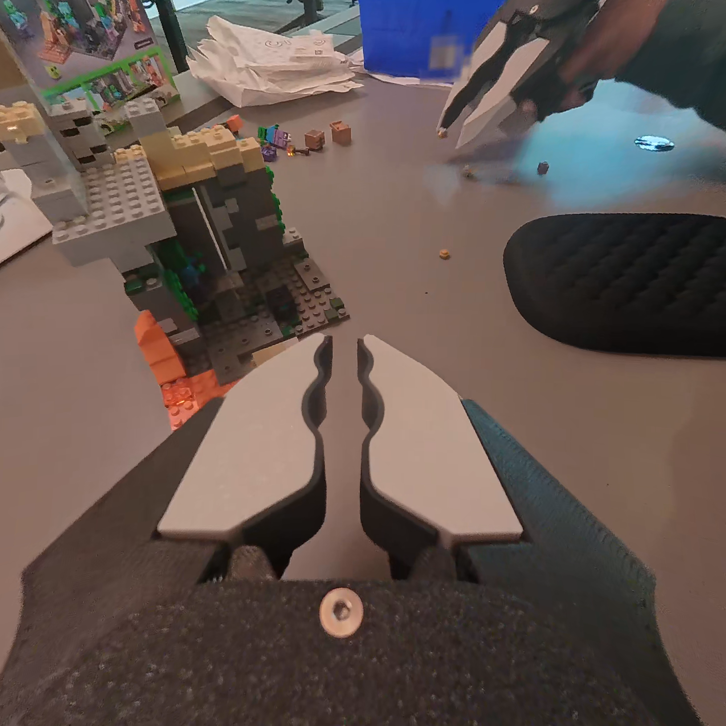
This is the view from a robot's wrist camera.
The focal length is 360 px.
Q1. What depth does the camera see the spot at pixel (349, 363) at in cm?
A1. Roughly 22.9 cm

Q2. From the camera, how far is the spot at pixel (135, 279) in cm?
A2. Roughly 16.8 cm

Q3. Which one is deeper in the image, the spot at pixel (656, 477) or the spot at pixel (613, 140)?
A3. The spot at pixel (613, 140)

Q4. Say the depth of the spot at pixel (350, 238). Give it in cm.
A4. Roughly 30.6 cm

